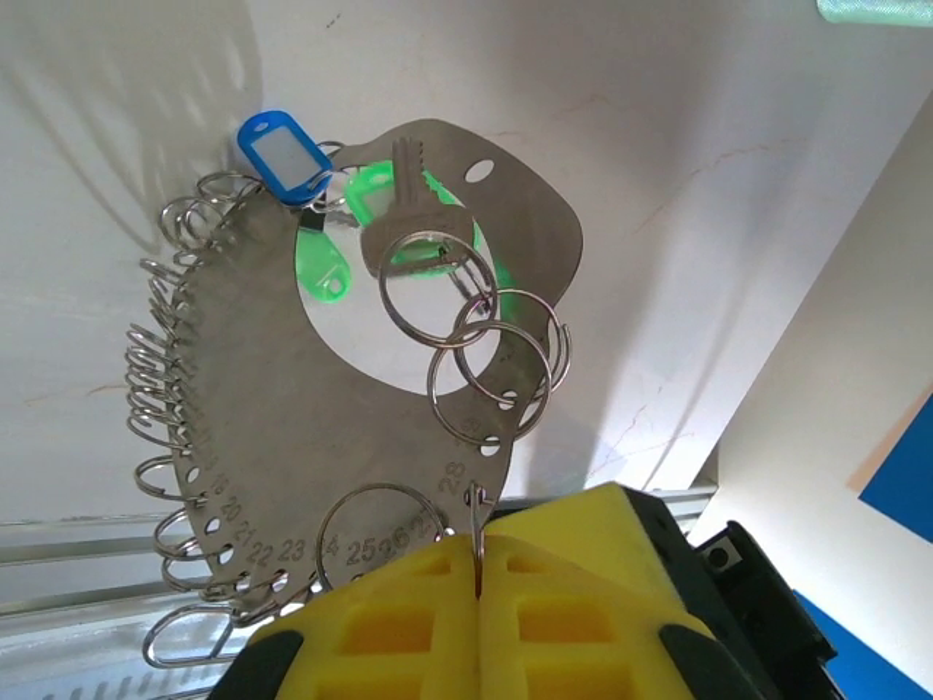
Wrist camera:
(1) If the blue plastic tag were slid to the green plastic-headed key, which way would it move in the image, down or up?
Solution: down
(2) I'm curious, is the blue plastic tag wider than 1 cm? Yes or no?
Solution: yes
(3) In which direction, left or right, would the blue plastic tag need to slide to be horizontally centred in this wrist-camera image?
Solution: right
